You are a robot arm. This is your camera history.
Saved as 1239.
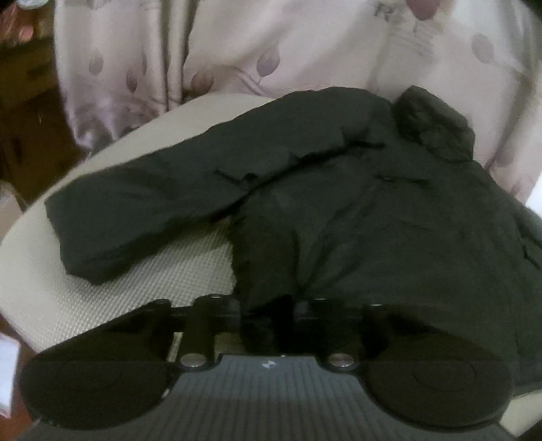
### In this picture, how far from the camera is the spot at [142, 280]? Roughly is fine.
Estimated at 16 cm.

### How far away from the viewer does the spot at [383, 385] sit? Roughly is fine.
The spot at [383, 385] sits about 5 cm away.

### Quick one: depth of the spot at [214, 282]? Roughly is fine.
17 cm or so.

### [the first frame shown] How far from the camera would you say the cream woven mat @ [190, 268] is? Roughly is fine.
Close to 18 cm.

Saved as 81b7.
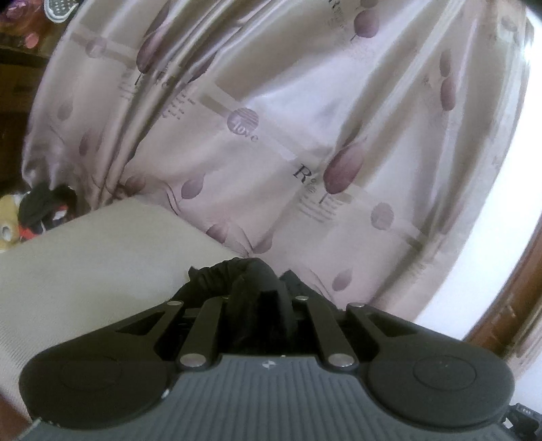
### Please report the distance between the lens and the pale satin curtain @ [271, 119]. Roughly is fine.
That's 61 cm.

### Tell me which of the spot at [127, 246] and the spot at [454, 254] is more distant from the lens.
The spot at [454, 254] is the more distant one.

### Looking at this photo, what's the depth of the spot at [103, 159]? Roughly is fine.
The camera is 57 cm from the spot at [103, 159].

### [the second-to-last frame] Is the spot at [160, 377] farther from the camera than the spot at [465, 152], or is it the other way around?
Farther: the spot at [465, 152]

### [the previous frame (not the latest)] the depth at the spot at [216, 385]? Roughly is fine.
It's 5 cm away.

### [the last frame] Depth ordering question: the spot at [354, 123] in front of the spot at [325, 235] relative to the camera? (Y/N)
Y.

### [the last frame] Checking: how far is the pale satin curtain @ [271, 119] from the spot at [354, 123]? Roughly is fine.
Best guess: 22 cm.

